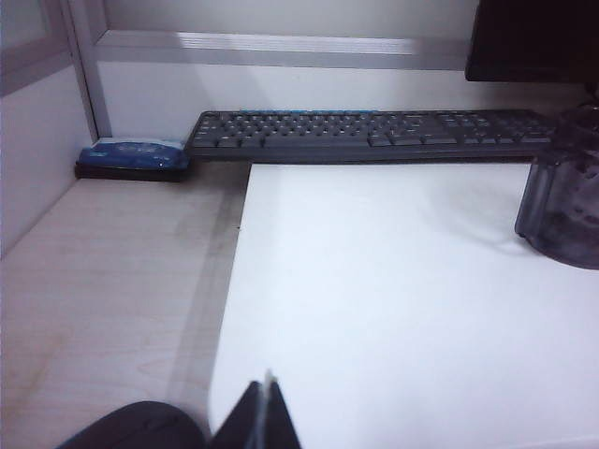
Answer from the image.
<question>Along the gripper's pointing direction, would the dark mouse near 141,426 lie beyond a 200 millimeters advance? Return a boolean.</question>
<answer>false</answer>
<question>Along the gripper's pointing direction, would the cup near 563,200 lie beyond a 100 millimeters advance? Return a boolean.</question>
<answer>true</answer>
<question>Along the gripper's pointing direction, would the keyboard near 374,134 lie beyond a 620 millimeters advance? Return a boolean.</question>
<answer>false</answer>
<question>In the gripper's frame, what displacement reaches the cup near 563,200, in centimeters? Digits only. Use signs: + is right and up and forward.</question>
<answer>[18.8, -5.1, 20.9]</answer>
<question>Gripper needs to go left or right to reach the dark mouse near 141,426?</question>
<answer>left</answer>
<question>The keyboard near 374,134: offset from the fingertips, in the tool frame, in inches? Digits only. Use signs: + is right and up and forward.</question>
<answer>[3.2, -2.4, 15.7]</answer>
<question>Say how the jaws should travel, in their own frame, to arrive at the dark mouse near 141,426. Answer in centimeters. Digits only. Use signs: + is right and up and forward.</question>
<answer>[-7.7, -11.8, 7.7]</answer>
